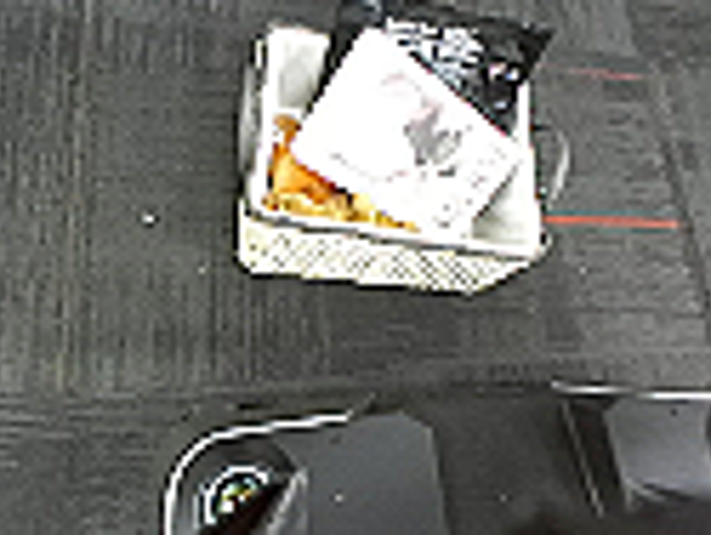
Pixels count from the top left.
the depth at the basket seen at <383, 258> (cm)? Roughly is fine.
67 cm

In this picture, how far from the camera is the dark bag seen at <457, 42> (cm)? Roughly is fine.
64 cm

checking depth order, the floor seen at <54, 258> or pixel <651, 241> nearer the camera?
The floor seen at <54, 258>

